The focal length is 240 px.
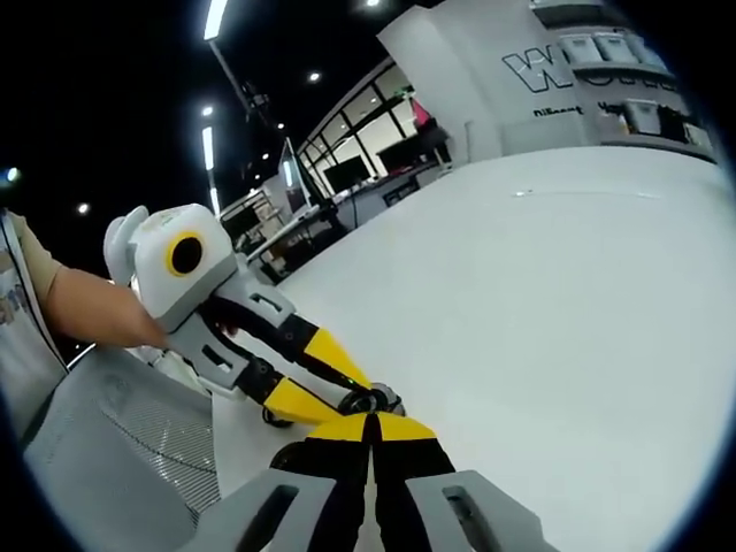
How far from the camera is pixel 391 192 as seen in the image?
6.106 feet

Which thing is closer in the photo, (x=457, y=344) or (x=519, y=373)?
(x=519, y=373)

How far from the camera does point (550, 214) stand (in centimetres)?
24.8

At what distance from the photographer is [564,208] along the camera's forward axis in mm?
242

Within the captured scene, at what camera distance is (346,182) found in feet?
7.44

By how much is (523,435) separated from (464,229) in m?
0.30

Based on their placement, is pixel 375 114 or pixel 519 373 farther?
pixel 375 114

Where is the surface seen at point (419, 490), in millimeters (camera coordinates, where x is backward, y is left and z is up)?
(-48, -13, -53)

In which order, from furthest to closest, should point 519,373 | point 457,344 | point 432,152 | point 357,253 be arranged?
point 432,152 → point 357,253 → point 457,344 → point 519,373

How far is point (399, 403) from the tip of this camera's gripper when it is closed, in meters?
0.02

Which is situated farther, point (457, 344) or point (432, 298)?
point (432, 298)

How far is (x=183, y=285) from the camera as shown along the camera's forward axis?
0.10m

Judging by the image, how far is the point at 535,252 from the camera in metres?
0.21

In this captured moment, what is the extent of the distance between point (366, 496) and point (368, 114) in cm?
385.5

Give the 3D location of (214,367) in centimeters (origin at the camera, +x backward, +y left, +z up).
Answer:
(-11.7, 9.2, -4.5)

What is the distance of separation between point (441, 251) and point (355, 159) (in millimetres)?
2404

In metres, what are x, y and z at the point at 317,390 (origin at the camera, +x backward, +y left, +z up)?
(-0.194, 0.046, -0.085)

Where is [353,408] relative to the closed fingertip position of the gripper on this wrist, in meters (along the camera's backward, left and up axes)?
(-0.009, 0.014, -0.009)

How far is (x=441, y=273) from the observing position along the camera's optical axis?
261 mm

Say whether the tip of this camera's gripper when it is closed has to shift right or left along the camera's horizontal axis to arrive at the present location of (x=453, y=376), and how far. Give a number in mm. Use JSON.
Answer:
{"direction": "right", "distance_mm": 50}

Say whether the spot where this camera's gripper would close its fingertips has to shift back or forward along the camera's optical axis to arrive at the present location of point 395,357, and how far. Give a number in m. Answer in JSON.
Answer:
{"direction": "forward", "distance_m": 0.063}

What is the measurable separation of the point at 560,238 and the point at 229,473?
397mm

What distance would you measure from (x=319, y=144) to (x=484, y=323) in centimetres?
456.0

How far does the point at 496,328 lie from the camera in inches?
6.32

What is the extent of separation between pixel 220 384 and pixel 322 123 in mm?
4323

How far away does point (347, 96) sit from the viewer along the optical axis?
8.891ft

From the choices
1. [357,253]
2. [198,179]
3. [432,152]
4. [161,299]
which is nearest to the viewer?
[161,299]
